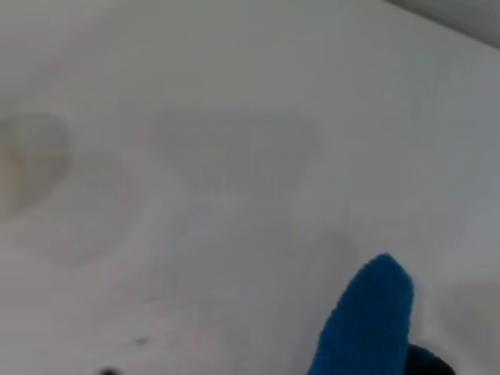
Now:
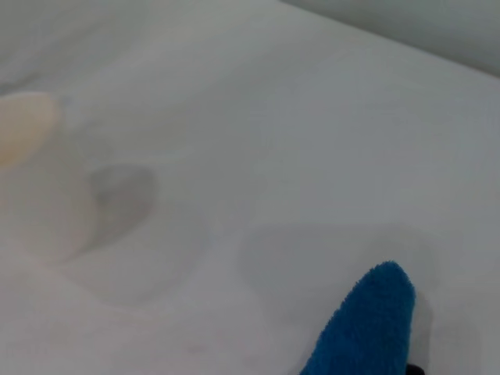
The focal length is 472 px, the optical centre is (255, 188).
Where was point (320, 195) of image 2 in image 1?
[234, 141]
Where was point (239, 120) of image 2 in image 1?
[145, 62]
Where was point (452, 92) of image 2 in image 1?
[350, 25]
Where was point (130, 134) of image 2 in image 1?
[28, 82]
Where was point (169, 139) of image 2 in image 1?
[72, 86]
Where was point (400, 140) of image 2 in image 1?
[304, 79]
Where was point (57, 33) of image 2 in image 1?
out of view
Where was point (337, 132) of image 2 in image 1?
[245, 72]
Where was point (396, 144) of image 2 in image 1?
[301, 84]
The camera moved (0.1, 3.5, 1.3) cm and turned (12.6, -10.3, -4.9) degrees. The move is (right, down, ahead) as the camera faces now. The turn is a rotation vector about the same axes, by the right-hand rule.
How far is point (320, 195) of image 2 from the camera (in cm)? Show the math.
Same point in image 1: (234, 141)
Lens distortion: small
Without the rotation = (234, 141) rotated by (-12.6, 10.3, 4.9) degrees = (319, 247)
Shift in y = 247 - 195 = 52 px
Pixels from centre = 247 - 188 = 59 px
Depth = (focal length · move down - pixels from centre · move ahead) / shift = (472 · 3.5 - 59 · 1.3) / 52 = (1652 - 76.7) / 52 = 1575.3 / 52 = 30.3 cm
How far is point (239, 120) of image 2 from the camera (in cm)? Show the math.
Same point in image 1: (145, 62)
Lens distortion: small
Without the rotation = (145, 62) rotated by (-12.6, 10.3, 4.9) degrees = (240, 166)
Shift in y = 166 - 120 = 46 px
Pixels from centre = 166 - 188 = -22 px
Depth = (focal length · move down - pixels from centre · move ahead) / shift = (472 · 3.5 - (-22) · 1.3) / 46 = (1652 - (-28.6)) / 46 = 1680.6 / 46 = 36.5 cm
